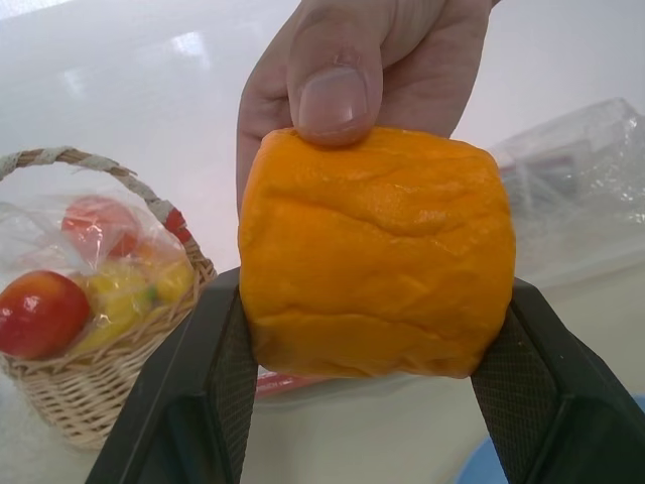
The fruit seen at [374, 251] is at a depth of 0.072 meters.
The surface at [443, 168] is at a depth of 0.079 meters.
The surface at [393, 245] is at a depth of 0.072 meters.
The surface at [586, 193] is at a depth of 0.413 meters.
The surface at [540, 388] is at a depth of 0.065 meters.
The surface at [357, 327] is at a depth of 0.075 meters.
